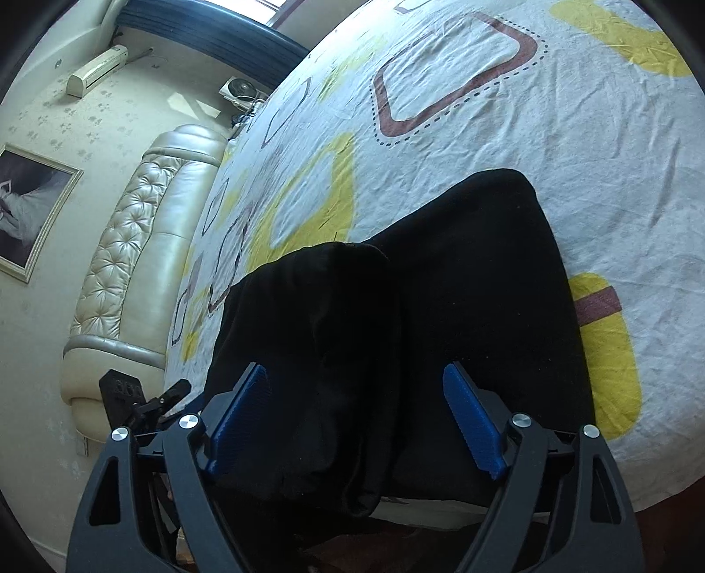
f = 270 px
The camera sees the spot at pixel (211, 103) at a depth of 1.74 m.
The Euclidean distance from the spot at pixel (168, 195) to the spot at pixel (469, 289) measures 1.52 m.
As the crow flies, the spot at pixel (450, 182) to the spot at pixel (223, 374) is 0.24 m.
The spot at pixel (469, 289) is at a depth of 0.12 m.
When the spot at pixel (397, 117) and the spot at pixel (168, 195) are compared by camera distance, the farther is the spot at pixel (168, 195).
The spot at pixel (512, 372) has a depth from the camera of 0.10 m.
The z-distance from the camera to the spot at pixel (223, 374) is 0.21 m.
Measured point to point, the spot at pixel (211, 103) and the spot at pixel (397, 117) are 2.55 m apart.
